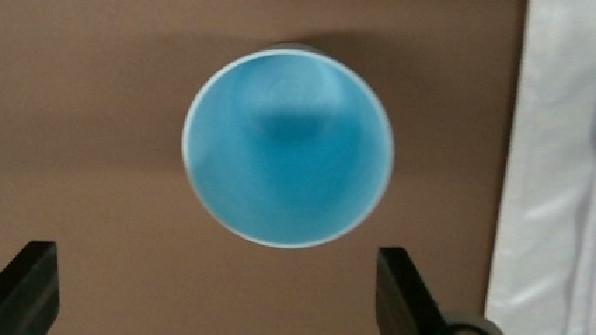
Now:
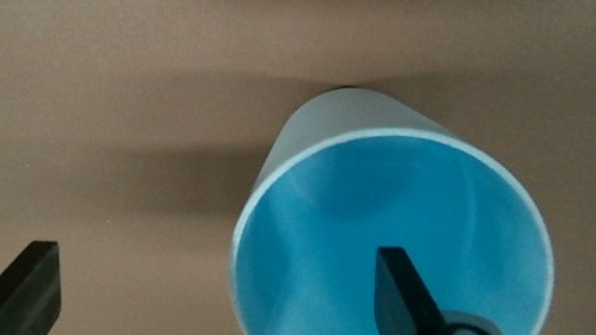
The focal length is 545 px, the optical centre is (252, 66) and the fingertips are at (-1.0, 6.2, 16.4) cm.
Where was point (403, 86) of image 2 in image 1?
[328, 43]
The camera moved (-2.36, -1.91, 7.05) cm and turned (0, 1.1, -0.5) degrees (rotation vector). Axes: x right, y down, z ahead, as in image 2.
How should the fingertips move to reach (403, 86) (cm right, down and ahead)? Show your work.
Match in image 1: (328, 43)
Lens distortion: small
Without the rotation = (328, 43) rotated by (0, -1.1, 0.5) degrees = (318, 44)
Parallax in x = 318 − 403 = -85 px
Pixels from centre = 318 − 252 = 66 px
Depth = (focal length × move right − pixels from centre × move ahead) / parallax = (545 × (-2.36) − 66 × 7.05) / (-85) = (-1286.2 − 465.3) / (-85) = -1751.5 / (-85) = 20.6 cm
Right of the camera = (x − centre x) × depth / focal length = (403 − 252) × 20.6 / 545 = 5.7 cm
Down from the camera = (y − centre y) × depth / focal length = (86 − 66) × 20.6 / 545 = 0.8 cm
Offset = (right, down, depth) − fingertips = (5.7, 0.8, 20.6) − (-1.0, 6.2, 16.4) = (6.7, -5.4, 4.2) cm
Between the fingers? no
